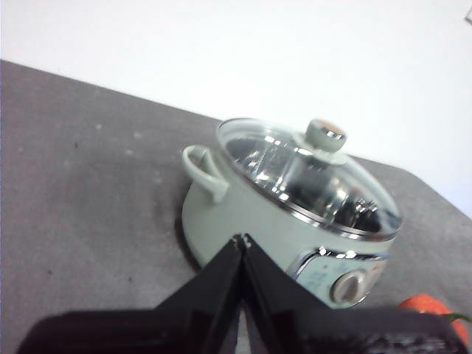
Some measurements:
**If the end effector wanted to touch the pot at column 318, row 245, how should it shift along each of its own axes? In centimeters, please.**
right 7.1 / down 9.4 / forward 15.0

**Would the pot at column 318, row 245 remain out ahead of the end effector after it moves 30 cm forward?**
No.

